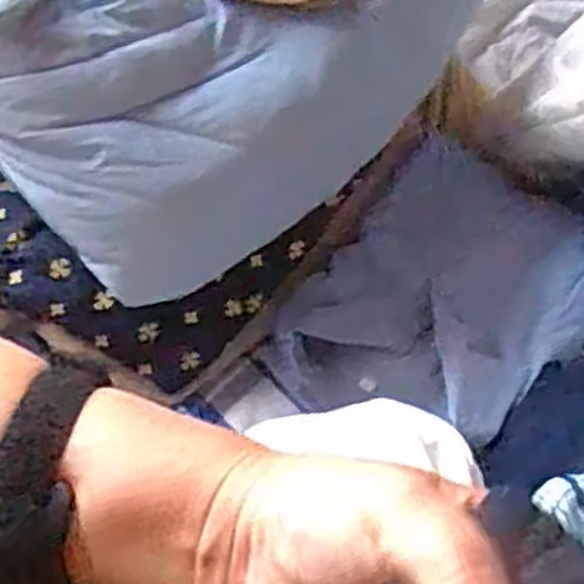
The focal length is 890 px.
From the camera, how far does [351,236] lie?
0.82m

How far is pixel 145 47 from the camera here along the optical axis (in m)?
0.65

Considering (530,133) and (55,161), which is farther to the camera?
(530,133)

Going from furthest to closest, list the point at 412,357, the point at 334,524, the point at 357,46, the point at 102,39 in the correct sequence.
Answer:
the point at 412,357, the point at 357,46, the point at 102,39, the point at 334,524

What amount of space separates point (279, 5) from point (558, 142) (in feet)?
0.87

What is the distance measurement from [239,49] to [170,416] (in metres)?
0.43

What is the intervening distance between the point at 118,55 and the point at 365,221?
0.949 ft

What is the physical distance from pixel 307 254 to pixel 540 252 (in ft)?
0.73

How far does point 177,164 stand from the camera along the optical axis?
64.7 cm

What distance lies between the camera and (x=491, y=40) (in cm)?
101.2

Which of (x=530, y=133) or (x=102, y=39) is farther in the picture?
(x=530, y=133)

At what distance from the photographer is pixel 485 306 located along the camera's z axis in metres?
0.81

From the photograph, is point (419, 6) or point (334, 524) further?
point (419, 6)

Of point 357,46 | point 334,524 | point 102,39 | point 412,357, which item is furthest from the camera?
point 412,357

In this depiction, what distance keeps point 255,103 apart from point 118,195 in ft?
0.40

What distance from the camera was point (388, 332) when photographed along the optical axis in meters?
0.79

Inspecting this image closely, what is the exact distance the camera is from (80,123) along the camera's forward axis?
633 millimetres

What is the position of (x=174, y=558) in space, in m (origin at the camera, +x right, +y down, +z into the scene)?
(-0.036, 0.082, 0.280)

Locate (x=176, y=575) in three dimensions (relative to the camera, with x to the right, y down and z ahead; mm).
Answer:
(-36, 87, 282)

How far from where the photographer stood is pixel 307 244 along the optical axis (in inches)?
31.96

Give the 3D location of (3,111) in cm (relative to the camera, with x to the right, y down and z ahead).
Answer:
(-20.3, -12.8, 63.0)

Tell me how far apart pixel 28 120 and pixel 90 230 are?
8.9 centimetres

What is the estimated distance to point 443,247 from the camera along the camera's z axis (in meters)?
0.83
